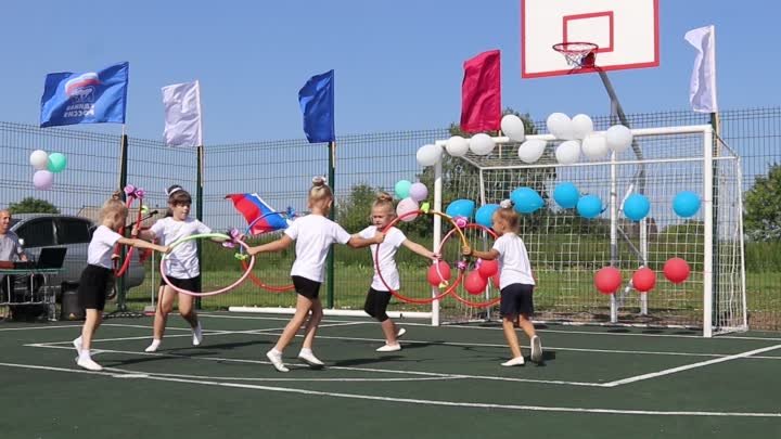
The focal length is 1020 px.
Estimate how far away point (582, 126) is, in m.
14.41
